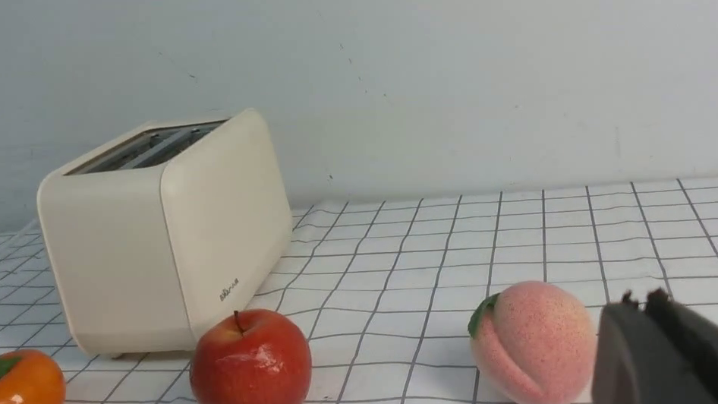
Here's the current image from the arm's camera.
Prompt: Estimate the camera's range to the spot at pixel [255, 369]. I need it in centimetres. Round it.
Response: Approx. 45 centimetres.

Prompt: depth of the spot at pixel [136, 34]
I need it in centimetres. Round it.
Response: Approx. 87 centimetres.

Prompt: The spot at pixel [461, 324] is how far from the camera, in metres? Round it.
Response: Approx. 0.58 metres.

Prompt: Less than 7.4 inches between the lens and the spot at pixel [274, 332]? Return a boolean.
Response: False

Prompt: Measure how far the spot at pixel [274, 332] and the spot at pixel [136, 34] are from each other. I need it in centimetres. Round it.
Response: Approx. 55 centimetres.

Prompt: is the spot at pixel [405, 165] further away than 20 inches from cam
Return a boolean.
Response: True

